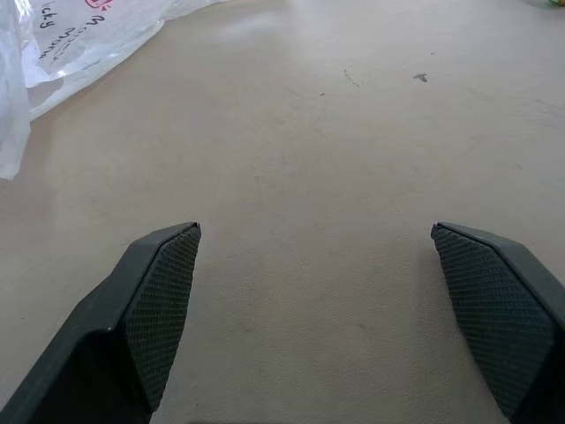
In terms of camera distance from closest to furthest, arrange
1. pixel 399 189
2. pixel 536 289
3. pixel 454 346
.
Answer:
pixel 536 289
pixel 454 346
pixel 399 189

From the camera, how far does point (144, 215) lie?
0.12 metres

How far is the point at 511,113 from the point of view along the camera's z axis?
0.467ft

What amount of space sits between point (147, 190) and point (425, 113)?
0.384 feet

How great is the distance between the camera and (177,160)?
14.1cm

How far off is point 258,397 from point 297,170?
7.8cm

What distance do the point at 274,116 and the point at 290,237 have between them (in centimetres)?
6.6

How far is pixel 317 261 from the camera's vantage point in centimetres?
10.6

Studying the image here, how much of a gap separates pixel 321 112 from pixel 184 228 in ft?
0.29

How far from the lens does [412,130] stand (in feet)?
0.46

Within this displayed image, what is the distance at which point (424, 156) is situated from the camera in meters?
0.13

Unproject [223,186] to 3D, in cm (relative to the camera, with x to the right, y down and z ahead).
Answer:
(-2.2, -1.0, 12.9)

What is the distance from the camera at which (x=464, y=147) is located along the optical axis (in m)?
0.13

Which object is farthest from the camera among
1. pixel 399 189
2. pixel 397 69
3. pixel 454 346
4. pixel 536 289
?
pixel 397 69

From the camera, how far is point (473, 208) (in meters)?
0.11

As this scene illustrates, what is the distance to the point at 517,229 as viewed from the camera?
10.5 centimetres

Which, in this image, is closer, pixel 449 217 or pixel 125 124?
pixel 449 217

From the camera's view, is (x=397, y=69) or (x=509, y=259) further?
(x=397, y=69)

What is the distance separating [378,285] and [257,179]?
5.8 cm

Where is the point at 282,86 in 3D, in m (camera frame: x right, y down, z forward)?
(0.000, -0.062, 0.169)

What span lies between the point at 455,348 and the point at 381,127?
0.292 feet

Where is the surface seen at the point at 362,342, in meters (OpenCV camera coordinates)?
(0.021, 0.034, 0.091)

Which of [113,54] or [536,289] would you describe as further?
[113,54]
